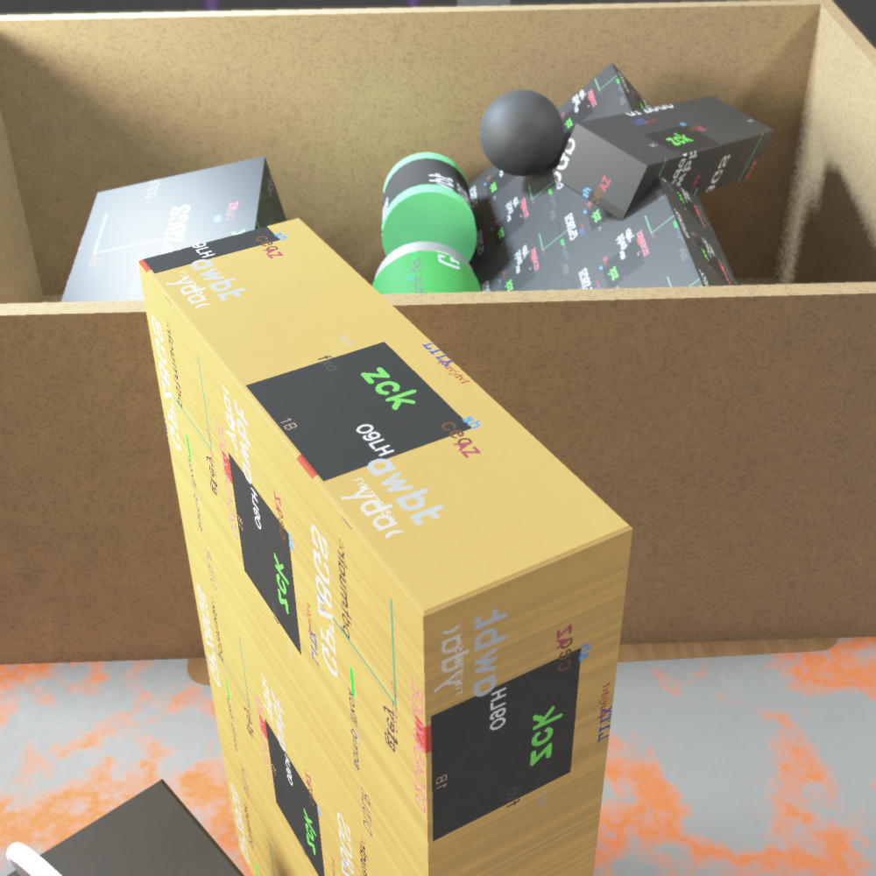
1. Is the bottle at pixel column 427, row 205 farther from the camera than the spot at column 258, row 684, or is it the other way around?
the bottle at pixel column 427, row 205
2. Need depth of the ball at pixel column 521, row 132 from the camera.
0.80 meters
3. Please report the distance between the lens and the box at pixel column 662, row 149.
0.73 meters
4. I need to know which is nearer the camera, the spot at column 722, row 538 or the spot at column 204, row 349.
the spot at column 204, row 349
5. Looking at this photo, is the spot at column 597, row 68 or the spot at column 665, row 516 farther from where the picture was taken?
the spot at column 597, row 68
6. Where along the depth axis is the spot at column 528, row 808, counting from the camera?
0.34 meters
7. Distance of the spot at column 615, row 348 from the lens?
0.57 meters
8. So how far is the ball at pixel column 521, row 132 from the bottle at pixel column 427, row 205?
0.08 meters
